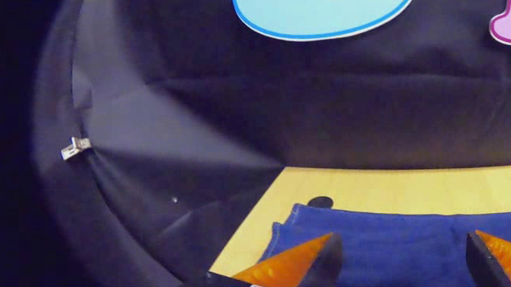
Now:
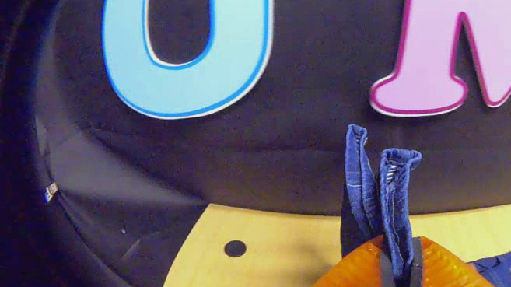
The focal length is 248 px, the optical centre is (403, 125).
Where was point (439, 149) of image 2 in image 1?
out of view
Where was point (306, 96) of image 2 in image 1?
[443, 24]
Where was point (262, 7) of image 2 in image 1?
out of view
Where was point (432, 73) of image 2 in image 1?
out of view
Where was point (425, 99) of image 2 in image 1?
out of view
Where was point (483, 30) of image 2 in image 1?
out of view
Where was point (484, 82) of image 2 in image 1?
out of view
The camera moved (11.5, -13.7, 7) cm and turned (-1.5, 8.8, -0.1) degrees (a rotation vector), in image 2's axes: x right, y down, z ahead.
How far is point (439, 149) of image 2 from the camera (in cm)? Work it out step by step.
Same point in image 1: out of view, so can't triangulate
Depth by eye ~ 34.7 cm
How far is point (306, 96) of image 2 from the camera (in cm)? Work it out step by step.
Same point in image 1: (443, 24)
Lens distortion: too large to triangulate
Depth by eye ~ 26.2 cm
